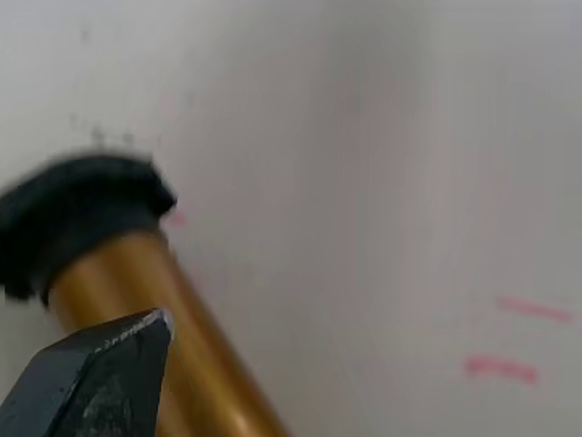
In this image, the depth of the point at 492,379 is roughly 0.160 m.
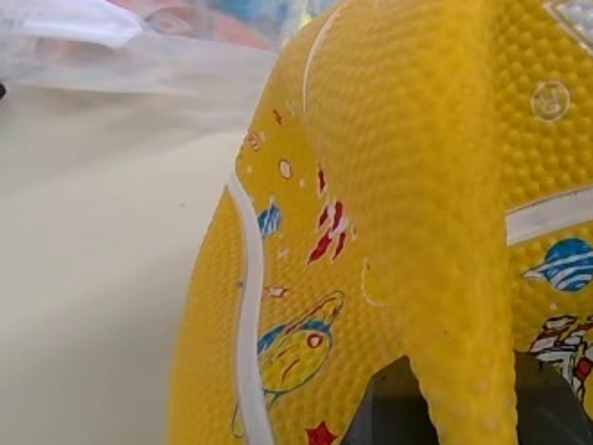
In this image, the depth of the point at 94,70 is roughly 0.390 m.
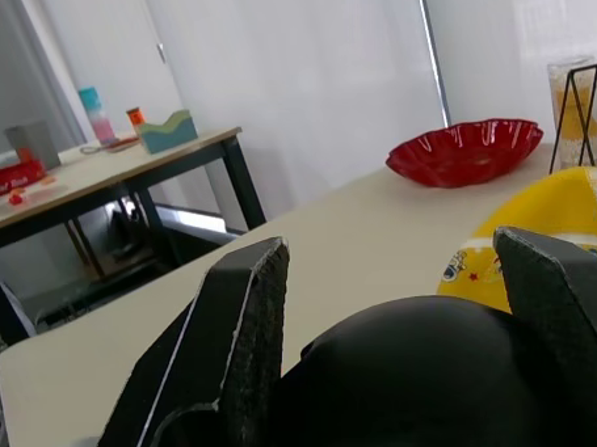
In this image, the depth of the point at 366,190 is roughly 0.815 m.
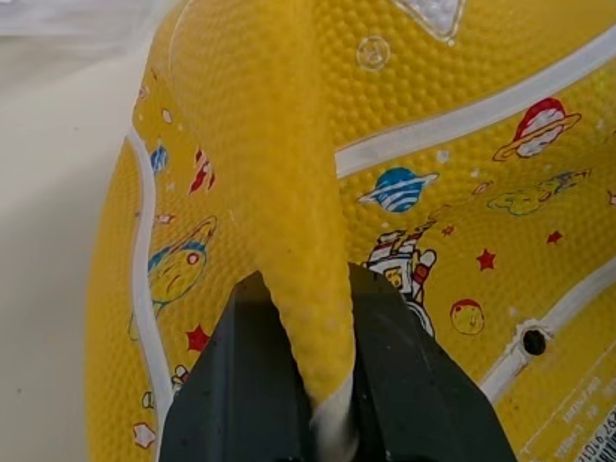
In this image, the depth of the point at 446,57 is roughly 0.096 m.
